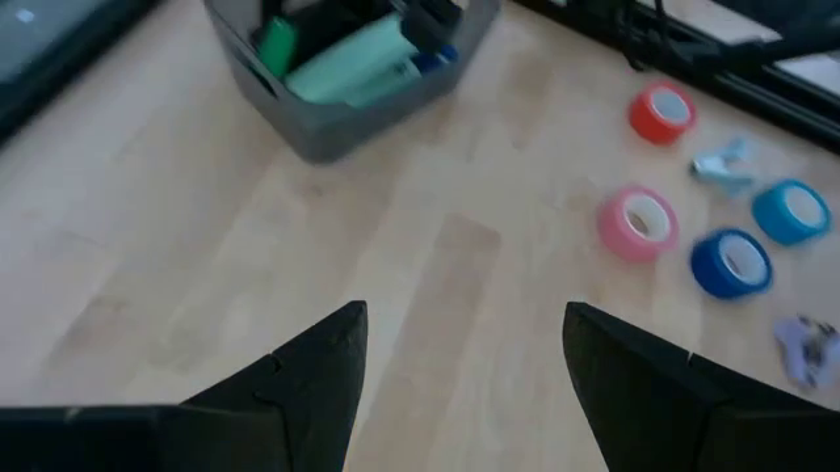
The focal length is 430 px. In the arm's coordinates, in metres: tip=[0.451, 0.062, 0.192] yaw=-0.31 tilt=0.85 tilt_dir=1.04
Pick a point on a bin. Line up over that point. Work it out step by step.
Bin: at (324, 130)
Going straight down, the gripper lands at: (371, 401)
Offset right in the image ≈ -0.048 m
Offset up in the image ≈ 0.169 m
Image right, in the arm's axes = (cos(yaw), sin(yaw)) = (cos(-0.31), sin(-0.31)) = (0.952, -0.305)
Image up, in the arm's axes = (-sin(yaw), cos(yaw)) = (0.305, 0.952)
Move = offset right · image right + offset up · image up = -0.048 · (0.952, -0.305) + 0.169 · (0.305, 0.952) = (0.006, 0.176) m
Target = tip + move = (0.451, 0.062) + (0.006, 0.176) = (0.457, 0.238) m
Distance to move = √(0.006² + 0.176²) = 0.176 m
Lined up before moving (within 0.02 m)? 0.176 ≥ 0.02, so no
